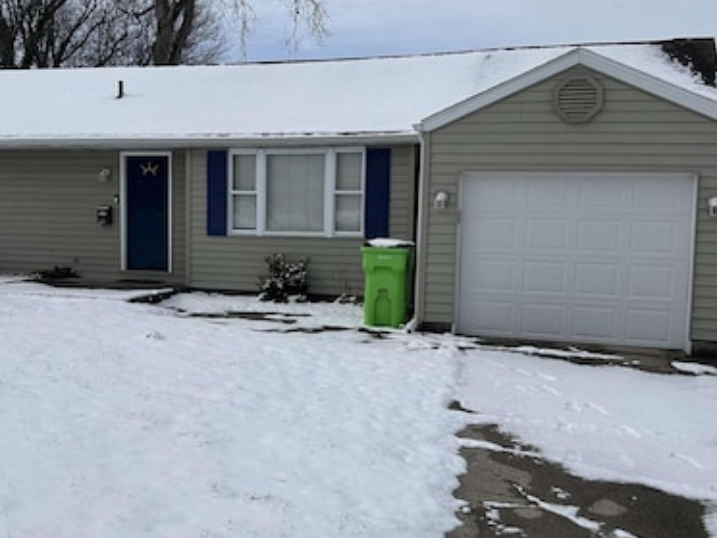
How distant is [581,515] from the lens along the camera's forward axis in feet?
14.9

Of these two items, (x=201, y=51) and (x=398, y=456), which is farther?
(x=201, y=51)

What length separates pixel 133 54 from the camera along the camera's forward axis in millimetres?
34540

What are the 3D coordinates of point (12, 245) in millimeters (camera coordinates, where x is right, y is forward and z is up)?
(-5846, 14050, 395)

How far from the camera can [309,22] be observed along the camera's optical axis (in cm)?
2698

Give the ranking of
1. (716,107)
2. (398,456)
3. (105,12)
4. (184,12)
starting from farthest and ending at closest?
(105,12)
(184,12)
(716,107)
(398,456)

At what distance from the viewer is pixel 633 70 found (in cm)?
908

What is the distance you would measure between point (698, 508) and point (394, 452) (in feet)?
5.60

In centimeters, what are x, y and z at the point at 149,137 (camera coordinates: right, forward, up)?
(-314, 1268, 197)

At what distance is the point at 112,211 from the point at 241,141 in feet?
9.19

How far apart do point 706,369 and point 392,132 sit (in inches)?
202

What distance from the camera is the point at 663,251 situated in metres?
9.49

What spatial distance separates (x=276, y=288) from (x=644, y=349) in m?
5.11

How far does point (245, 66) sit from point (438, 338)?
849 cm

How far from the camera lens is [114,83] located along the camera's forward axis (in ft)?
52.1

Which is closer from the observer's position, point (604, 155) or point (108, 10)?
point (604, 155)

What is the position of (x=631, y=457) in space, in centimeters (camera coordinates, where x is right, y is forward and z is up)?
(173, 562, -121)

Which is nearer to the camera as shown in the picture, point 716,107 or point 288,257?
point 716,107

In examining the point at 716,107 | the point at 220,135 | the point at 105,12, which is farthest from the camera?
the point at 105,12

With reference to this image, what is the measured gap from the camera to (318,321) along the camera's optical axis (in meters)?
10.5

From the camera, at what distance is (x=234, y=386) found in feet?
21.9

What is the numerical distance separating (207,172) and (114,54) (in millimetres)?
23880

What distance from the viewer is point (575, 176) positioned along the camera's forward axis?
9.59m
